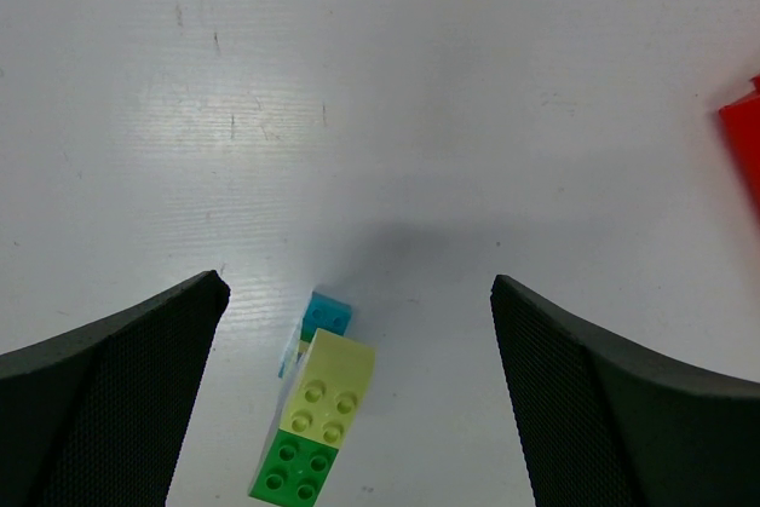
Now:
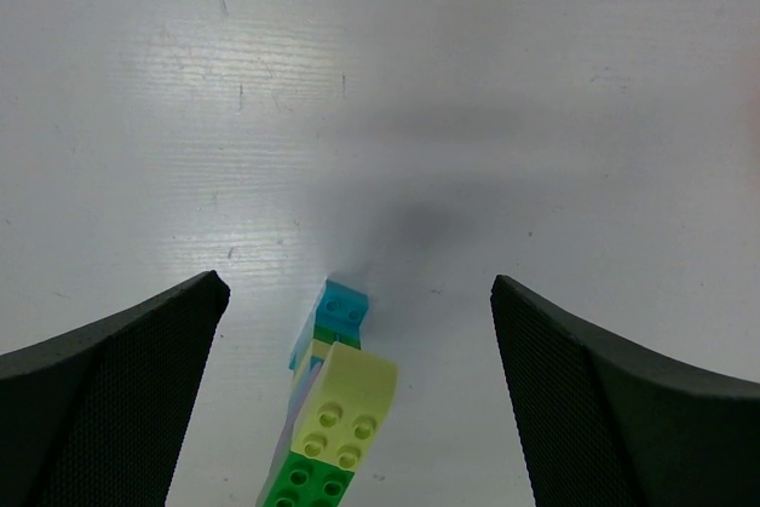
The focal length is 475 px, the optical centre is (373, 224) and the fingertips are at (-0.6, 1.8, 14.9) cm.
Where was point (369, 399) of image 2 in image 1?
[350, 378]
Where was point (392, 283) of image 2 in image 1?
[374, 294]
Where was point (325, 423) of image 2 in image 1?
[310, 399]
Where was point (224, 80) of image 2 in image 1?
[217, 112]
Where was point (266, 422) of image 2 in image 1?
[257, 433]
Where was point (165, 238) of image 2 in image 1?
[161, 256]
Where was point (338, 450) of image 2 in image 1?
[322, 426]
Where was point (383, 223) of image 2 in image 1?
[363, 238]
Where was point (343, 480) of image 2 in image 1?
[327, 456]
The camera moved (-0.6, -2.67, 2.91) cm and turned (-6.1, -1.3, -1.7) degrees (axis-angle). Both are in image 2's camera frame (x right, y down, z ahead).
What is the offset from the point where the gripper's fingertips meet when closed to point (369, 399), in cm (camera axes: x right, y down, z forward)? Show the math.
Match in image 1: (350, 378)
Lens distortion: small
With the camera's turn undone = (350, 378) rotated by (6.1, 1.3, 1.7) degrees = (358, 323)
Parallax in y = 323 - 399 = -76 px
Pixels from centre = 323 - 224 = 99 px
Depth = (focal length * move down - pixels from centre * move ahead) / parallax = (475 * (-2.67) - 99 * 2.91) / (-76) = (-1268.25 - 288.09) / (-76) = -1556.34 / (-76) = 20.5 cm
Right of the camera = (x - centre x) * depth / focal length = (369 - 373) * 20.5 / 475 = -0.2 cm
Down from the camera = (y - centre y) * depth / focal length = (399 - 224) * 20.5 / 475 = 7.6 cm
Offset = (right, down, depth) - fingertips = (-0.2, 7.6, 20.5) - (-0.6, 1.8, 14.9) = (0.4, 5.8, 5.6) cm
Between the fingers? no
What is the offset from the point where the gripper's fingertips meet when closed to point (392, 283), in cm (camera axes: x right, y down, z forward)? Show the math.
Match in image 1: (374, 294)
Lens distortion: small
With the camera's turn undone = (374, 294) rotated by (6.1, 1.3, 1.7) degrees = (383, 243)
Parallax in y = 243 - 283 = -40 px
Pixels from centre = 243 - 224 = 19 px
Depth = (focal length * move down - pixels from centre * move ahead) / parallax = (475 * (-2.67) - 19 * 2.91) / (-40) = (-1268.25 - 55.29) / (-40) = -1323.54 / (-40) = 33.1 cm
Right of the camera = (x - centre x) * depth / focal length = (392 - 373) * 33.1 / 475 = 1.3 cm
Down from the camera = (y - centre y) * depth / focal length = (283 - 224) * 33.1 / 475 = 4.1 cm
Offset = (right, down, depth) - fingertips = (1.3, 4.1, 33.1) - (-0.6, 1.8, 14.9) = (1.9, 2.3, 18.2) cm
Between the fingers? no
